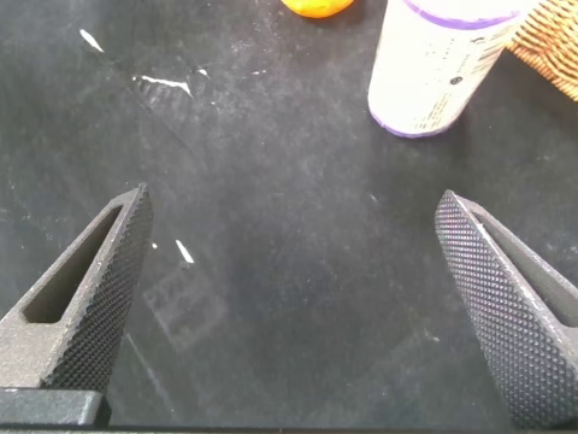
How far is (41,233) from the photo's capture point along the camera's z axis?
287 mm

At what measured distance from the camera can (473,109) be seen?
0.907ft

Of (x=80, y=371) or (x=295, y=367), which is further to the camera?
(x=295, y=367)

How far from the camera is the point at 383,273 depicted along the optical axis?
25.4cm

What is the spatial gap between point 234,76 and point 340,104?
86mm

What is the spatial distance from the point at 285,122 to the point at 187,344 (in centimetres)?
17.1

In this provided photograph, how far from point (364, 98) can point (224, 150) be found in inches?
4.26

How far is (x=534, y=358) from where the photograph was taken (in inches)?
3.36

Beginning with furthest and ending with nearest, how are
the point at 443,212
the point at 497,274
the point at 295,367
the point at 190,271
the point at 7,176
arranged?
1. the point at 7,176
2. the point at 190,271
3. the point at 295,367
4. the point at 443,212
5. the point at 497,274

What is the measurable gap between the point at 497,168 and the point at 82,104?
0.317m

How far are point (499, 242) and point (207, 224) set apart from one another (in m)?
0.203

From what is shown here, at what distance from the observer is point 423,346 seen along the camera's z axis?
0.241 meters

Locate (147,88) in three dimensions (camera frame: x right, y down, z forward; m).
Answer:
(-0.114, -0.103, 0.309)

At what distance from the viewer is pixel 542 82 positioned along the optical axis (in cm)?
27.7

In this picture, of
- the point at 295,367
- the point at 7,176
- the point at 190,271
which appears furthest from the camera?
the point at 7,176

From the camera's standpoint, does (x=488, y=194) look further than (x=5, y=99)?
No

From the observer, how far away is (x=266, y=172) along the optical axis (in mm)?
280

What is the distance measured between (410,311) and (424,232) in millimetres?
52

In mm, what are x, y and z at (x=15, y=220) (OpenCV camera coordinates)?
(-215, 2, 292)

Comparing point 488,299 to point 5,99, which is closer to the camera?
point 488,299

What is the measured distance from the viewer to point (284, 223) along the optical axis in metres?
0.269

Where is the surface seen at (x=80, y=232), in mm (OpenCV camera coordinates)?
(-157, 11, 284)

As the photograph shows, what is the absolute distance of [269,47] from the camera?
307mm
